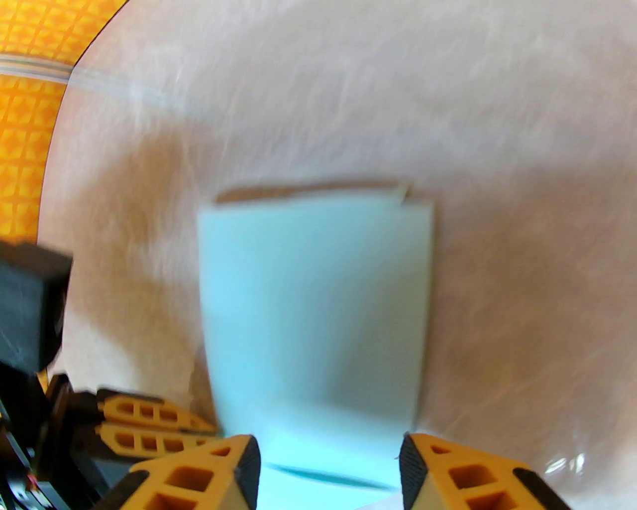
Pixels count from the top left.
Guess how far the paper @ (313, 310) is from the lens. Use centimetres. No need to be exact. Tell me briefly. 12 centimeters or so.
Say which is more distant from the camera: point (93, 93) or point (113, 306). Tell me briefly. The more distant is point (93, 93).
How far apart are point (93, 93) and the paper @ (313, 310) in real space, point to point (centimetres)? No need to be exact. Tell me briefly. ~39 centimeters
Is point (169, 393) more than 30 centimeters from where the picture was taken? Nope
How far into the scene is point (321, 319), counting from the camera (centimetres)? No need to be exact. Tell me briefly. I'd say 12 centimeters.
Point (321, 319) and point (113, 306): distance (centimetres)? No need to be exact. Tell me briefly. I'd say 18 centimeters.
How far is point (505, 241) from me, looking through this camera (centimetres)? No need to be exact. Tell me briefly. Somewhere near 9 centimeters.
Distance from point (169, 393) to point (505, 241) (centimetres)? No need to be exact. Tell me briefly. 19 centimeters
